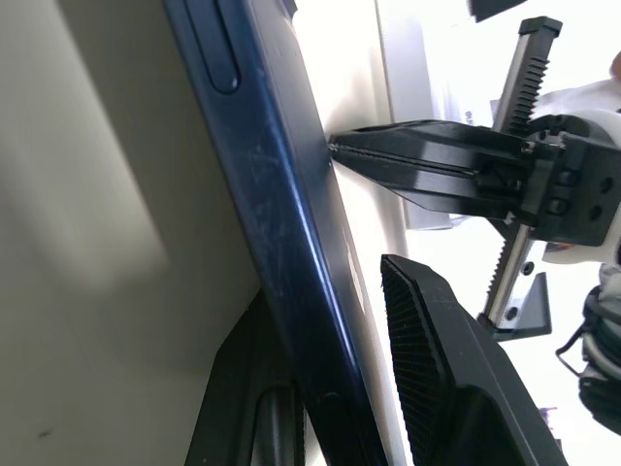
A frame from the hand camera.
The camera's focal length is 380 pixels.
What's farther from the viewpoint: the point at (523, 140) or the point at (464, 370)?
point at (523, 140)
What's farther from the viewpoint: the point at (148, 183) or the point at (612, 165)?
point at (612, 165)
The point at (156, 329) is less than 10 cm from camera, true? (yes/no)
Yes.
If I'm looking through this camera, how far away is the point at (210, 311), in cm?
7.4
